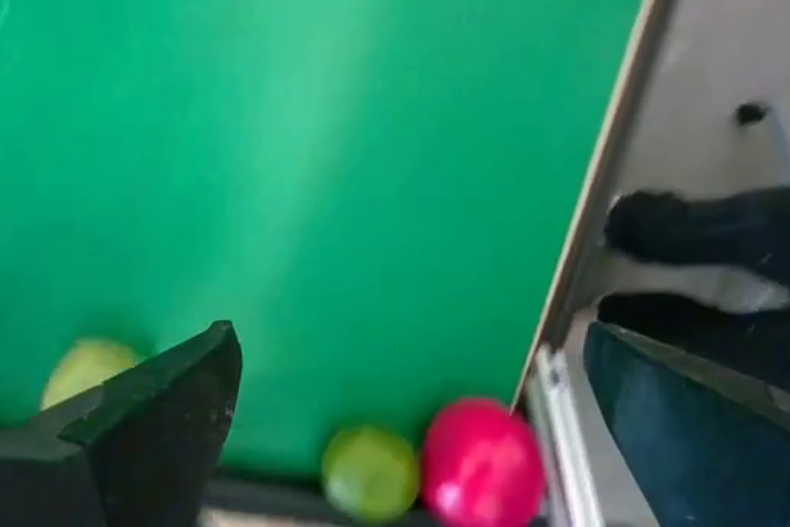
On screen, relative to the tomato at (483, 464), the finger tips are higher.
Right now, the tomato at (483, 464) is 18 cm from the gripper tips.
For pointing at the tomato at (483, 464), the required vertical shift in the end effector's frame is down.
